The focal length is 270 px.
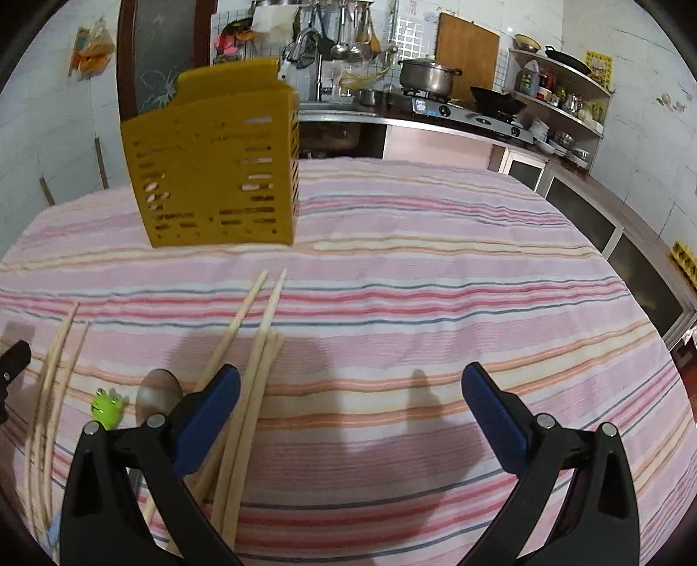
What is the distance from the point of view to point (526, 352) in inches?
6.14

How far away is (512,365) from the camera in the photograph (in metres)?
0.15

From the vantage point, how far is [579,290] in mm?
204

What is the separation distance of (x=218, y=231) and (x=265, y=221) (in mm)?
46

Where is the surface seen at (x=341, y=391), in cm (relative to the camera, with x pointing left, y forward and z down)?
(0.4, 13.6, 5.6)

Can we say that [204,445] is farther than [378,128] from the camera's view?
No

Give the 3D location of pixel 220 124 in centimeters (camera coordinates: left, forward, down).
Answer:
(9.5, 15.3, -11.8)

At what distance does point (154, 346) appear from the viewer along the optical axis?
5.49 inches

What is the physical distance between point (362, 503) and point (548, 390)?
0.14 metres

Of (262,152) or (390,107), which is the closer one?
(262,152)

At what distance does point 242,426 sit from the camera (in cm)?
11.5

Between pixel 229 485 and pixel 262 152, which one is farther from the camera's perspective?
pixel 262 152

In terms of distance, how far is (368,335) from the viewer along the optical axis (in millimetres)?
163

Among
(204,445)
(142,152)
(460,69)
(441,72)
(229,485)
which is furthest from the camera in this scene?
(460,69)

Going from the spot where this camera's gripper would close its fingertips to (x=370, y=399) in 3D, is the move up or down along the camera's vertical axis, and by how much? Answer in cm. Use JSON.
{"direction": "down", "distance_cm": 2.4}

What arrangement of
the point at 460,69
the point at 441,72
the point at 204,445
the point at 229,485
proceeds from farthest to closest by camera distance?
the point at 460,69, the point at 441,72, the point at 229,485, the point at 204,445

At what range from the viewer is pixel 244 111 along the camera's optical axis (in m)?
0.15

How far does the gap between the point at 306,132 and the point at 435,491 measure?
3.482ft

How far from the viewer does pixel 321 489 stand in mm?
97

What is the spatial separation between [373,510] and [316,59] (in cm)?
148.6

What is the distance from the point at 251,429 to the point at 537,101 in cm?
194.9

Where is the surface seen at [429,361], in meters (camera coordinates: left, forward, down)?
(-0.048, 0.152, 0.046)

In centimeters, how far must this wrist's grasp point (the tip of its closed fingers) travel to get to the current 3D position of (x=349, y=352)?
2.4

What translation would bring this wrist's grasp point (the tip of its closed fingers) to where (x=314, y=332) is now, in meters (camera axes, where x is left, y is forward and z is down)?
(0.023, 0.032, -0.008)

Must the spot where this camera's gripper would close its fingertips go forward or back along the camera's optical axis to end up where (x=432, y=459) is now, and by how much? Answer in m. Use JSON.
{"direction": "back", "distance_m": 0.019}

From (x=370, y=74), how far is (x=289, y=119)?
138.1 centimetres

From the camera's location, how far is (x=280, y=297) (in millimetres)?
179
